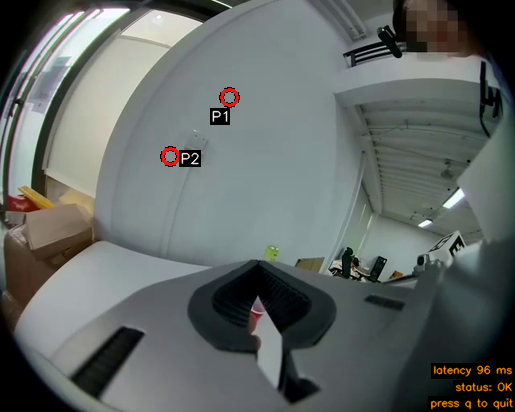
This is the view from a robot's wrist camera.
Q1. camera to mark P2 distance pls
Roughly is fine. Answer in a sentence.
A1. The distance from the camera to mark P2 comes out to 402 mm.

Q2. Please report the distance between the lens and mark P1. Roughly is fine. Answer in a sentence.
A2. Along the camera's viewing axis, mark P1 is 447 mm out.

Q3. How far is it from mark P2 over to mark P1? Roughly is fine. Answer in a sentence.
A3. Going straight from mark P2 to mark P1 covers 377 mm.

